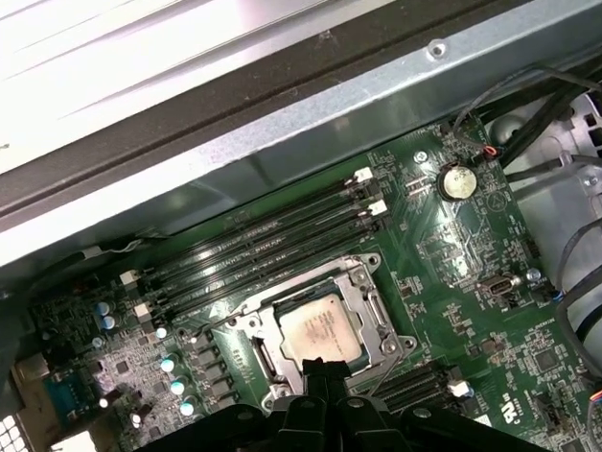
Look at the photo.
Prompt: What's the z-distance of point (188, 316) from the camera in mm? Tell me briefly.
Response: It's about 233 millimeters away.

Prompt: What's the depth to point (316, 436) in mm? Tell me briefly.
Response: I'd estimate 90 millimeters.

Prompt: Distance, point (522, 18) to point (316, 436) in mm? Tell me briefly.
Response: Approximately 108 millimeters.

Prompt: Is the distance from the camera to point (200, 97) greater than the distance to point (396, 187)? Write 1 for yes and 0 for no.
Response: 0

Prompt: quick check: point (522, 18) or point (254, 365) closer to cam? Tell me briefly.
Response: The nearer one is point (522, 18).

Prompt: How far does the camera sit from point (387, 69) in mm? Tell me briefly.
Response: Point (387, 69) sits about 85 millimeters away.

